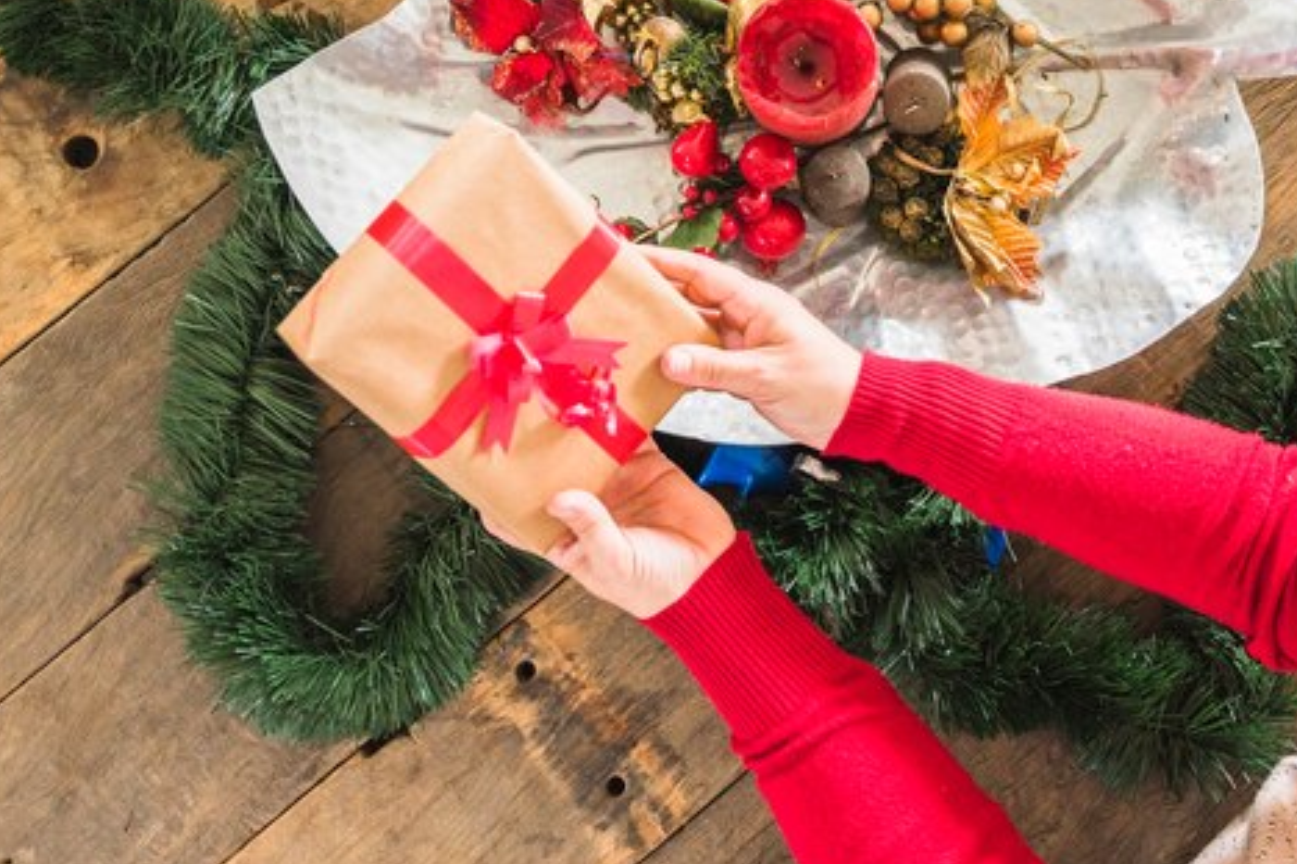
Relative to the camera, is the spot at pixel (745, 131) nearer than the red ribbon at pixel (515, 345)?
(A) No
(B) Yes
-> (A) No
Relative to the camera, is the spot at pixel (479, 223) nearer than the spot at pixel (531, 612)?
(A) No
(B) Yes
-> (B) Yes
Find the depth of the red sweater sleeve at pixel (859, 776).
(A) 1.28 meters
(B) 2.37 meters
-> (A) 1.28 meters
camera to the brown paper gift box at pixel (434, 345) distance pls
(A) 0.32 meters
(B) 1.21 meters
(C) 0.62 meters
(D) 0.17 meters
-> (B) 1.21 meters
How far into the scene is the spot at pixel (473, 429), counting from the camera?
(A) 1.88 meters
(B) 1.23 meters
(C) 0.80 meters
-> (B) 1.23 meters
How much distance lies between the red sweater sleeve at pixel (859, 776) and the red ribbon at pixel (515, 345), point to point?
(A) 0.29 meters
(B) 0.15 meters
(C) 0.08 meters
(D) 0.56 meters
-> (A) 0.29 meters
